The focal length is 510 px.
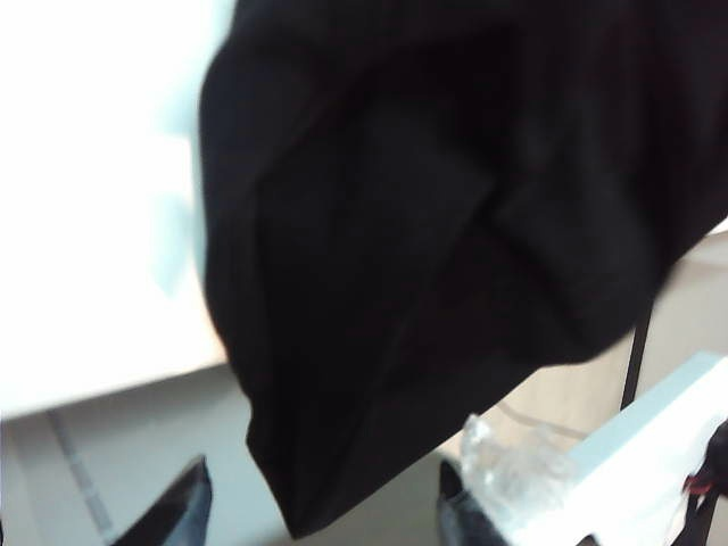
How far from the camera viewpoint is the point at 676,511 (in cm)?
41.7

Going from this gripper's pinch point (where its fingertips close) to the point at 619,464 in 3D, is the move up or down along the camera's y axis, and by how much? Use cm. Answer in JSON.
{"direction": "down", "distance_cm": 7.5}

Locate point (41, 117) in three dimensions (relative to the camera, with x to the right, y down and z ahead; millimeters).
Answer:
(-48, -22, 74)

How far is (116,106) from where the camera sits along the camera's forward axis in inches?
3.17

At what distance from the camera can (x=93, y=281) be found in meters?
0.085

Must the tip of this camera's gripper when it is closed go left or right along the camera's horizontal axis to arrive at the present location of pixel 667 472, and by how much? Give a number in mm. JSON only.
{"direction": "right", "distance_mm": 222}

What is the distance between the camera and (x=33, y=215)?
7.7cm

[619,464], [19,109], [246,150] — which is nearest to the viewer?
[19,109]

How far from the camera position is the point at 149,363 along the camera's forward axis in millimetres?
95

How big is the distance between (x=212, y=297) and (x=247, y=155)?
2.8 centimetres

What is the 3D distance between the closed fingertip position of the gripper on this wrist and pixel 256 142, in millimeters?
63

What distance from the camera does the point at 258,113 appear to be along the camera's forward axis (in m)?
0.095

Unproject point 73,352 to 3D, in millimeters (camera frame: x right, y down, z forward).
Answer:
(-49, 13, 86)

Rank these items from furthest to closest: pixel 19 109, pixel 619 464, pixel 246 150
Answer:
pixel 619 464
pixel 246 150
pixel 19 109

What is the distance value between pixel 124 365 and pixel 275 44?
6.4cm

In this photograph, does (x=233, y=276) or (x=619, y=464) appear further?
(x=619, y=464)

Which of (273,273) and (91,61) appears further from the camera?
(273,273)

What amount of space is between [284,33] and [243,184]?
0.093 feet

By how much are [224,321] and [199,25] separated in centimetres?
5.4

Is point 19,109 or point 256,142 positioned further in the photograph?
point 256,142

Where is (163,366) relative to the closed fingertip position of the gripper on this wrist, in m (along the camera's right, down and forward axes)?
(-0.030, -0.021, 0.003)

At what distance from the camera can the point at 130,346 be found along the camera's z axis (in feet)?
0.302

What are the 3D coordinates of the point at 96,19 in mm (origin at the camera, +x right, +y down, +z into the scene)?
(-41, -37, 76)

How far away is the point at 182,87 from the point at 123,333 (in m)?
0.043

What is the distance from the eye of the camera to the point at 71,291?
83mm

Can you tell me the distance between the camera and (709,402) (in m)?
0.414
